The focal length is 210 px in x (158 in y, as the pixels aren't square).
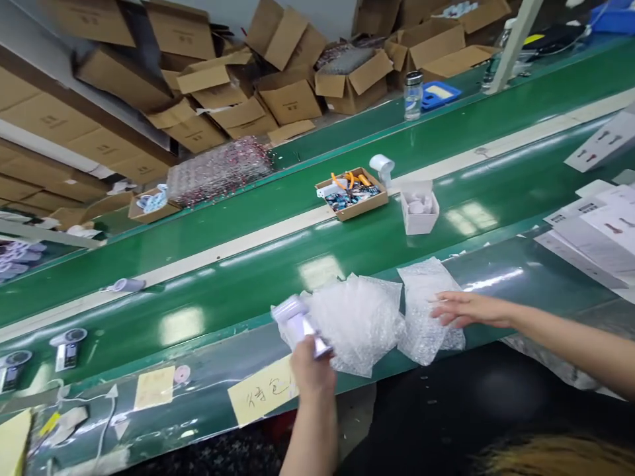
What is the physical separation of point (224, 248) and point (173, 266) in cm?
24.8

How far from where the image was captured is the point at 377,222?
0.721 m

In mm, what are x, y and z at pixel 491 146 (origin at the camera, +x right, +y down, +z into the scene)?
(622, -439, 653)

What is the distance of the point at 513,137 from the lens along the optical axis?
629 mm

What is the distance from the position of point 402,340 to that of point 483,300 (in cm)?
24.3

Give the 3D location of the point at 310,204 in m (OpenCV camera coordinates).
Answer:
(-0.024, -0.205, 0.967)

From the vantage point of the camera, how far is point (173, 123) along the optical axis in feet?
7.934

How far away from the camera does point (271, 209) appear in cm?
97.7

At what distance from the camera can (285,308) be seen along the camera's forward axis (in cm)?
43.3

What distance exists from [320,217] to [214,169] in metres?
0.606

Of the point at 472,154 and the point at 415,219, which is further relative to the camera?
the point at 472,154

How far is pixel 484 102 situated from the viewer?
2.839 feet

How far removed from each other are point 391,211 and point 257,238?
0.502 meters

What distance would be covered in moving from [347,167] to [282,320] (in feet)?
3.033

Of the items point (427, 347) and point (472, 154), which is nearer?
point (427, 347)

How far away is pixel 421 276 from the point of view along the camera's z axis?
0.517 metres

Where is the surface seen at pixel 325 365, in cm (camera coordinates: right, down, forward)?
(1.5, 28.7, 35.6)

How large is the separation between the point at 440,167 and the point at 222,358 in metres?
1.066

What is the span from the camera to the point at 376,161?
0.605 metres

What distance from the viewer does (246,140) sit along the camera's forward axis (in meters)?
1.014
